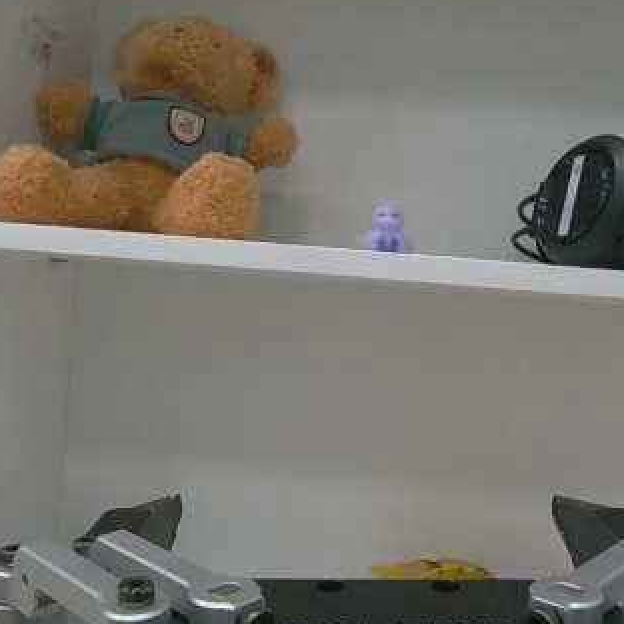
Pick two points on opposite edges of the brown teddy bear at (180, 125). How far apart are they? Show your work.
Physical span: about 22.1 cm
Endpoints: (39, 114), (295, 134)
Span in pixels = sqrt((295 - 39)^2 + (134 - 114)^2) = 257 px
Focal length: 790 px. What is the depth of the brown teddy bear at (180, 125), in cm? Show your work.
Depth = focal length * physical span / span in pixels = 790 * 22.1 / 257 = 67.9 cm
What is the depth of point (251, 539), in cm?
77.2
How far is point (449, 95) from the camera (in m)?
0.74
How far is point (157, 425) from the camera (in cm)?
77.6
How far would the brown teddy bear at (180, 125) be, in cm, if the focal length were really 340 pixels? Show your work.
Depth = focal length * physical span / span in pixels = 340 * 22.1 / 257 = 29.2 cm
